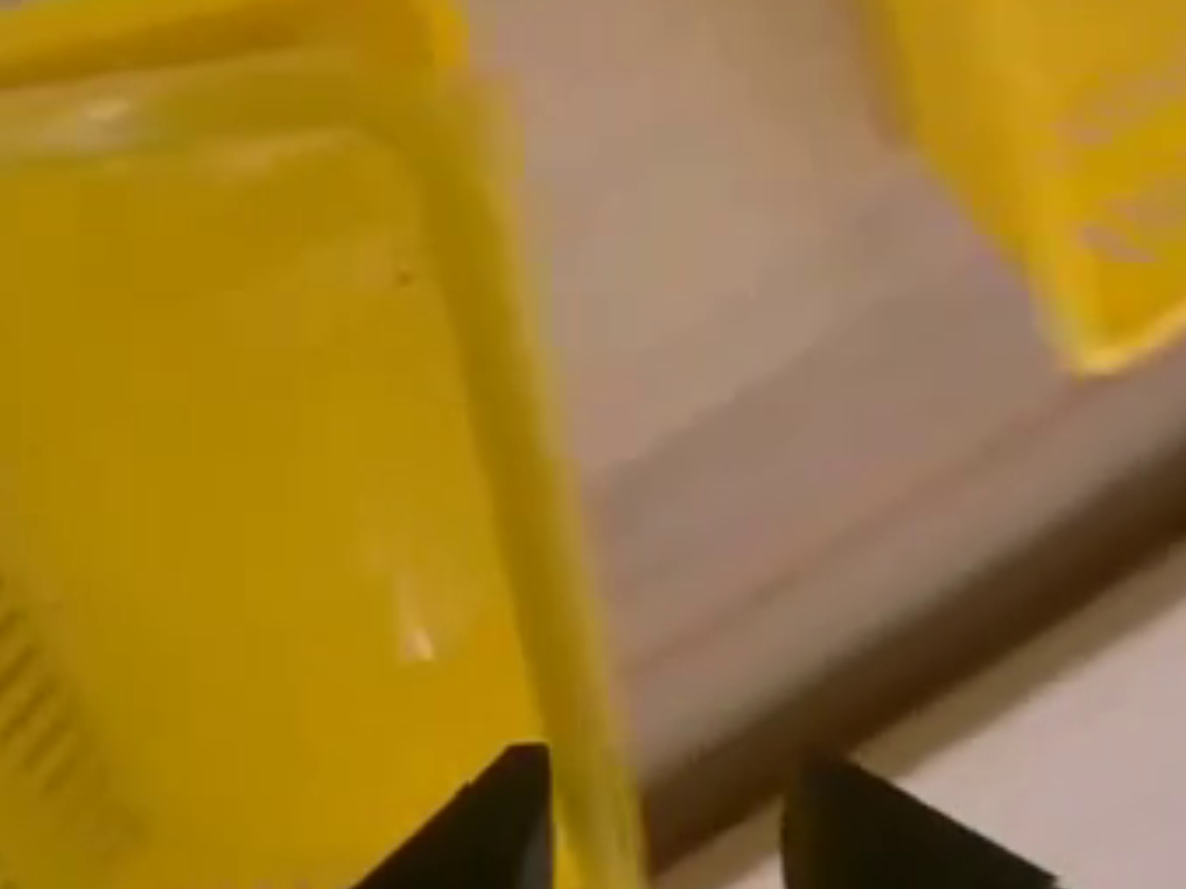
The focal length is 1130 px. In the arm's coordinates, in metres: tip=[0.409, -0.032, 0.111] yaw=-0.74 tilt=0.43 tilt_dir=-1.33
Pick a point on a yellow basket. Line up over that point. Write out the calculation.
Yellow basket: at (1177, 110)
Where the gripper would land: (431, 399)
Offset right in the picture ≈ 0.135 m
Offset up in the picture ≈ 0.036 m
Picture right, in the arm's axes = (cos(yaw), sin(yaw)) = (cos(-0.74), sin(-0.74)) = (0.738, -0.674)
Picture up, in the arm's axes = (-sin(yaw), cos(yaw)) = (0.674, 0.738)
Move = offset right × picture right + offset up × picture up = 0.135 × (0.738, -0.674) + 0.036 × (0.674, 0.738) = (0.124, -0.064) m
Goal = tip + move = (0.409, -0.032) + (0.124, -0.064) = (0.533, -0.096) m
Length of the move = √(0.124² + (-0.064)²) = 0.140 m
Lined up to begin with (within 0.02 m)? 0.140 ≥ 0.02, so no
